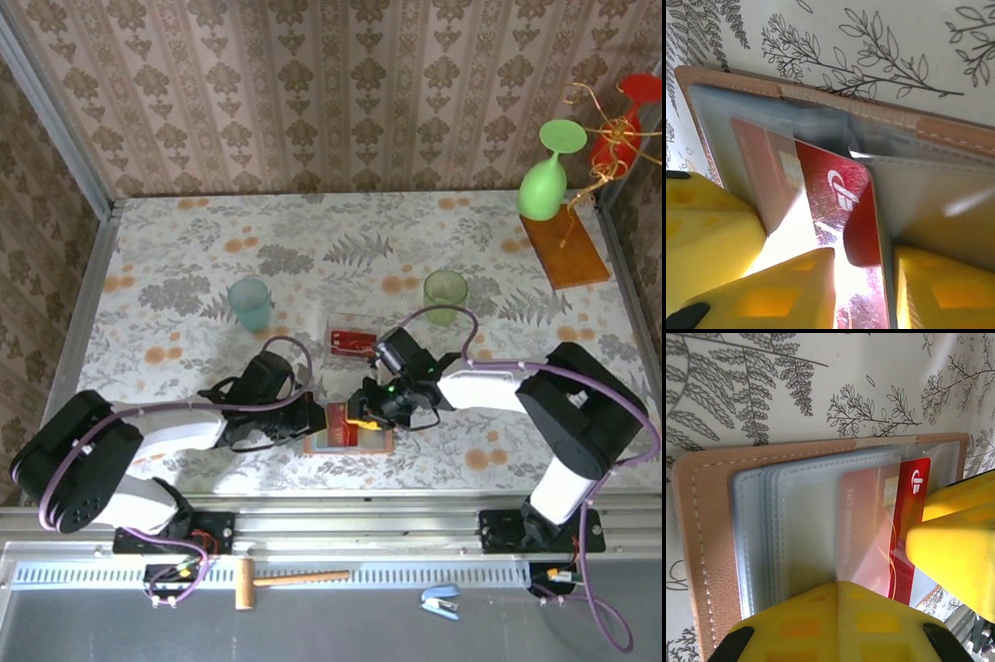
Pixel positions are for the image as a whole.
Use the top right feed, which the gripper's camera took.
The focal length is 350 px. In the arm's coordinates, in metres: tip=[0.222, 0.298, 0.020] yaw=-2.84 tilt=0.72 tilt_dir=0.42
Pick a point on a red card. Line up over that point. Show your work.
Red card: pixel (852, 216)
Going straight down, the gripper lands at: (865, 263)
Gap right in the image ≈ -0.004 m
Gap up in the image ≈ 0.015 m
Image right, in the arm's axes = (cos(yaw), sin(yaw)) = (cos(-2.84), sin(-2.84)) = (-0.955, -0.297)
Image up, in the arm's axes = (-sin(yaw), cos(yaw)) = (0.297, -0.955)
Move = gap right × image right + gap up × image up = -0.004 × (-0.955, -0.297) + 0.015 × (0.297, -0.955) = (0.008, -0.013) m
Target = tip + move = (0.222, 0.298) + (0.008, -0.013) = (0.230, 0.285) m
Length of the move = √(0.008² + (-0.013)²) = 0.015 m
Lined up to begin with (within 0.02 m)? 0.015 < 0.02, so yes
